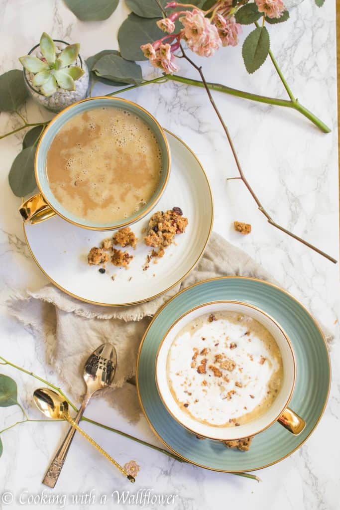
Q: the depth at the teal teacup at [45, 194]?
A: 529 millimetres
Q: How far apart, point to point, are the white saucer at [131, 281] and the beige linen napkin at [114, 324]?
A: 39 millimetres
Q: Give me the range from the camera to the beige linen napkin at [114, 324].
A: 581 millimetres
